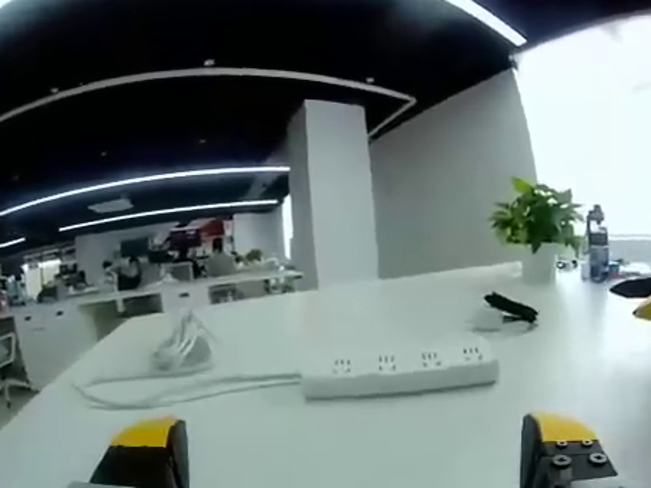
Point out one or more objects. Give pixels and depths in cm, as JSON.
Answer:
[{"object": "white desk", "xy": [348, 465], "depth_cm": 16.2}, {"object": "white pillar", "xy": [331, 194], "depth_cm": 306.7}]

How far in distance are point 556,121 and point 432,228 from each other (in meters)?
1.823

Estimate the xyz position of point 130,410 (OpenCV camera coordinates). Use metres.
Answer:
(-0.218, 0.170, 0.240)

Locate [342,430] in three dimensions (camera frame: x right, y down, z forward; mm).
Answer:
(12, 149, 209)

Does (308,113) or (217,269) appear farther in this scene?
(217,269)

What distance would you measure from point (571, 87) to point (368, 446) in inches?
110.78

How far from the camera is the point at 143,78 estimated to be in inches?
82.87

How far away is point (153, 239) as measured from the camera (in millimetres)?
4692

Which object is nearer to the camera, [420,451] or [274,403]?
[420,451]

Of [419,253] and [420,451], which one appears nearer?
[420,451]

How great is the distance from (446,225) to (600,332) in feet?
9.505

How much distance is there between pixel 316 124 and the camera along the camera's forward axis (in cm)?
303.4

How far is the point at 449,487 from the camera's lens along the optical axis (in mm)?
123

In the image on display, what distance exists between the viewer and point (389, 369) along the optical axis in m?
0.273

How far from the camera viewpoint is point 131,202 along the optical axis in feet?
15.808

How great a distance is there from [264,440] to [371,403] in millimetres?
106

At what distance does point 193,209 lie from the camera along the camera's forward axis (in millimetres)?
5339

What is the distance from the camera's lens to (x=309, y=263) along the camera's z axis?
313.2cm
